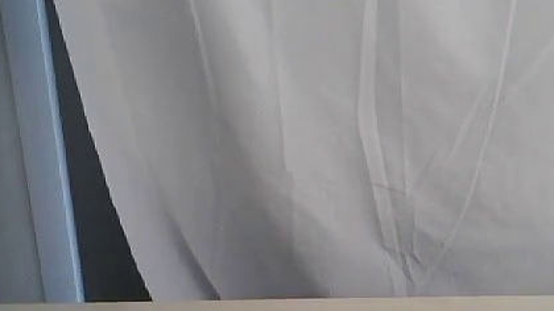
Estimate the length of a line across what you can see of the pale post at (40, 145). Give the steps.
Real size ≈ 5.7 cm
Edges: (21, 148), (63, 142)
Size in pixels = √((63 − 21)² + (148 − 142)²) = 42 px
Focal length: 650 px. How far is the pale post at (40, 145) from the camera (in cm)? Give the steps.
Depth = focal length × real size ÷ size in pixels = 650 × 5.7 ÷ 42 = 88.2 cm
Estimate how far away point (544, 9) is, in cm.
77.1
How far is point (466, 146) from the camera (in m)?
0.799
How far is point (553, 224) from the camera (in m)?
0.856
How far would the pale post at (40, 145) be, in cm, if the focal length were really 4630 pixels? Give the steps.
Depth = focal length × real size ÷ size in pixels = 4630 × 5.7 ÷ 42 = 628.4 cm
